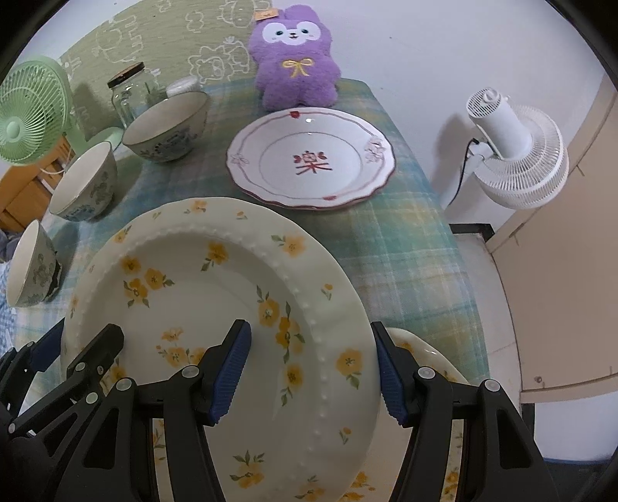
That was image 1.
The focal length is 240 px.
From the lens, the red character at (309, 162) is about 24.7 cm away.
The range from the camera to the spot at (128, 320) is 12.1 cm.
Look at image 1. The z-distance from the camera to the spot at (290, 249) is 11.5 cm.
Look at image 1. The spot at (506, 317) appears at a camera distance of 85.8 cm.
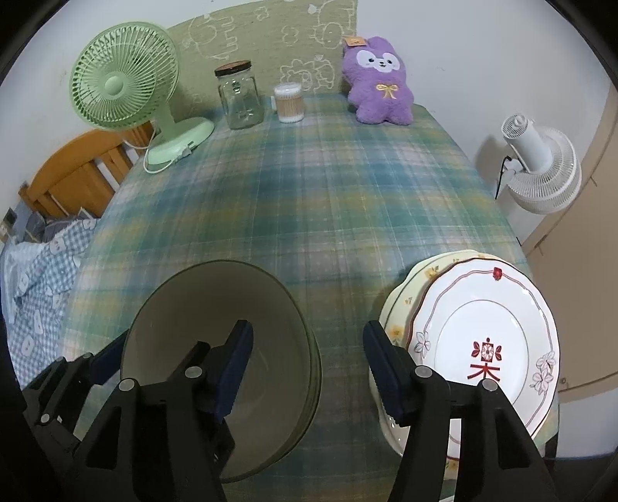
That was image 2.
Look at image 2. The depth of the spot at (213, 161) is 36.2 cm.
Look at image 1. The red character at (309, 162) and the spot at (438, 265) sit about 17.3 cm from each other.
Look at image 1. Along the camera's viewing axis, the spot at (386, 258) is 20.2 cm out.
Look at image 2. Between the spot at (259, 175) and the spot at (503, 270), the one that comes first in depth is the spot at (503, 270).
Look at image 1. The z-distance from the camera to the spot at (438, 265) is 19.9 cm.
